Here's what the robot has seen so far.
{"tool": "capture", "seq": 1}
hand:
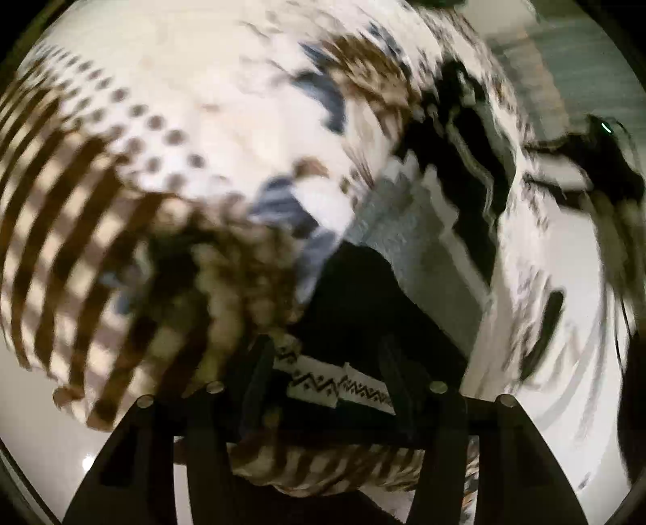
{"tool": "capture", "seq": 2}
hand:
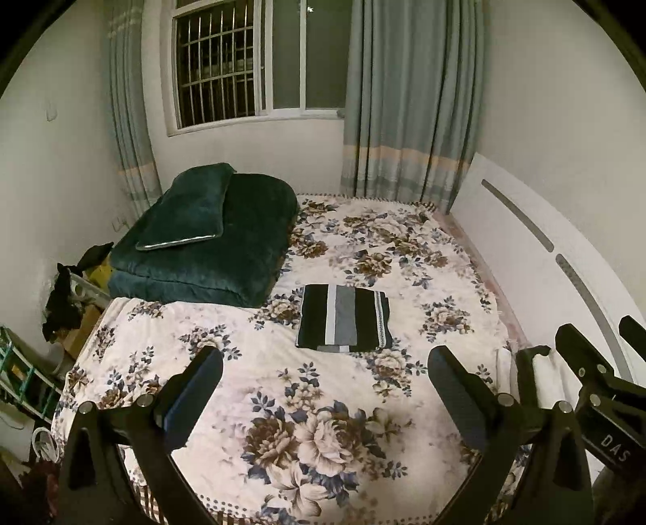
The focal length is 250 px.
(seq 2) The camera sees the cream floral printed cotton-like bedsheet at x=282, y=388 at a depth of 24.5 inches.
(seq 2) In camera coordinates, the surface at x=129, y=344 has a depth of 26.4 inches.
